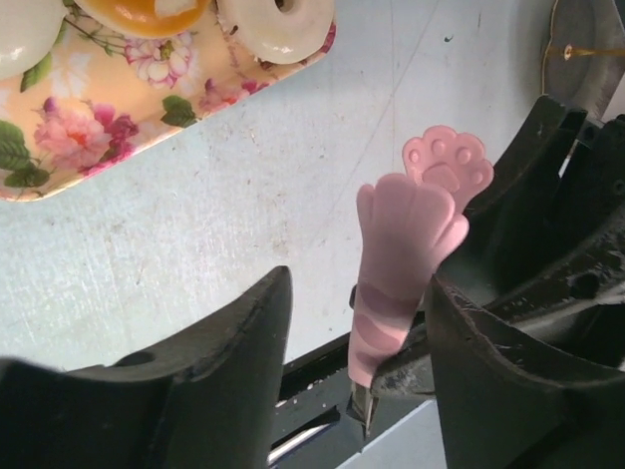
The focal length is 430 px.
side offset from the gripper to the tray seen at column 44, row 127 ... Left: 14.8 centimeters.
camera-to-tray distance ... 20.1 centimeters.
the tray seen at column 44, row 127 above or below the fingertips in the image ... Above.
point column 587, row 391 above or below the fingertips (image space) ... Below.
